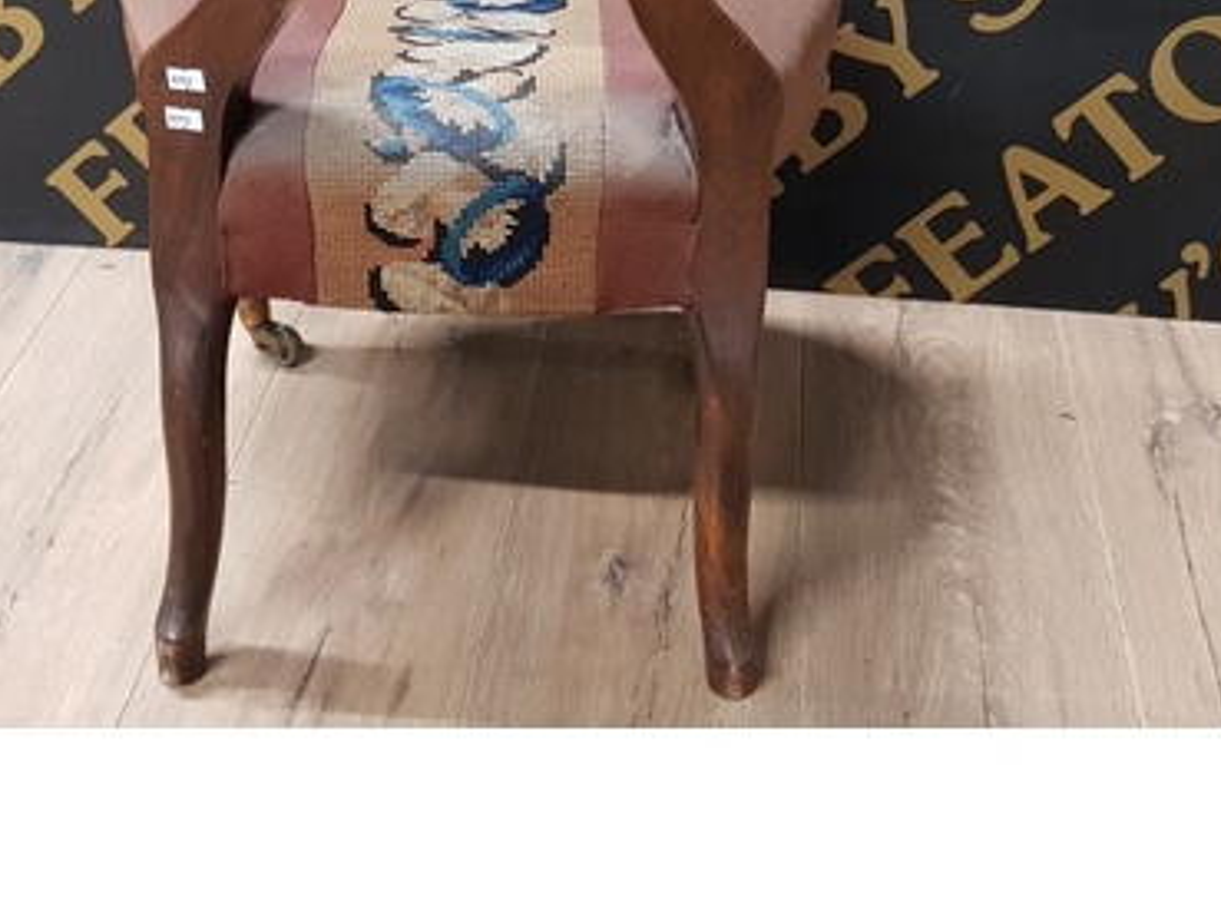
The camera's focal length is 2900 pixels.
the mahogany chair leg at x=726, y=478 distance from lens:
1.87 m
